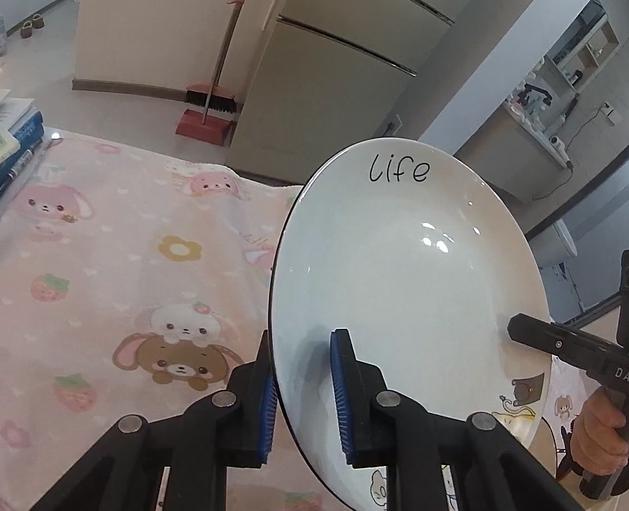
need distance the surface at [259, 51] to the surface at [539, 401]
(in cm) Reply in plain English.
=> Estimated: 115.9 cm.
Which is the far one, the surface at [428, 254] or the surface at [259, 51]? Reply in plain English.
=> The surface at [259, 51], by depth.
Which is further into the scene, the surface at [301, 239] or the surface at [320, 468]? Reply in plain English.
=> The surface at [301, 239] is farther.
Along the viewing direction, how far away is the surface at [539, 401] (cm)? Reply in plain English.
=> Its depth is about 15.9 cm.
